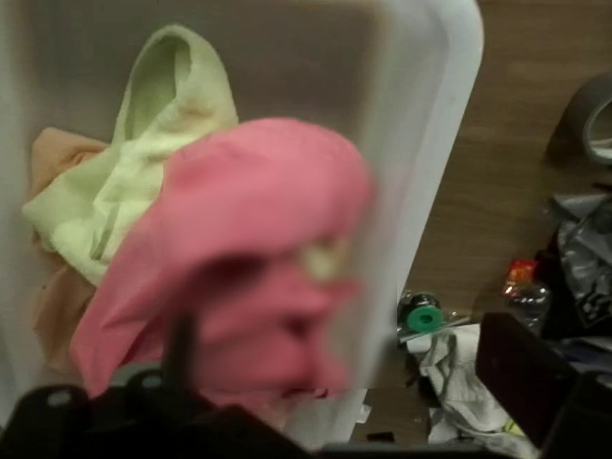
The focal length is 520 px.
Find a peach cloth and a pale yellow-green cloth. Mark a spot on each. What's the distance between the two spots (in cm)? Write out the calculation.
Peach cloth: pixel (62, 150), depth ≈ 35.0 cm
Pale yellow-green cloth: pixel (85, 211), depth ≈ 34.3 cm
Difference across the image ≈ 4.6 cm
Depth difference = 35.0 - 34.3 = 0.7 cm
Total distance = sqrt(difference across the image^2 + depth difference^2) = sqrt(4.6^2 + 0.7^2) = 4.7 cm
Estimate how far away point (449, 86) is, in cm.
22.4
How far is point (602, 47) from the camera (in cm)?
53.5
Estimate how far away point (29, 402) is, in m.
0.106
